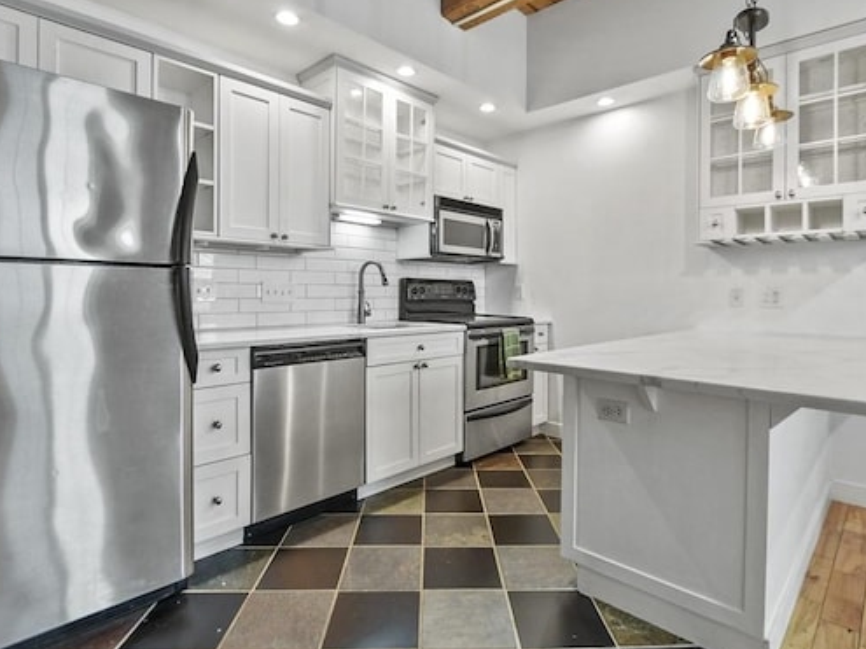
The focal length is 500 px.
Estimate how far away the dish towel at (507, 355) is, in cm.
345.2
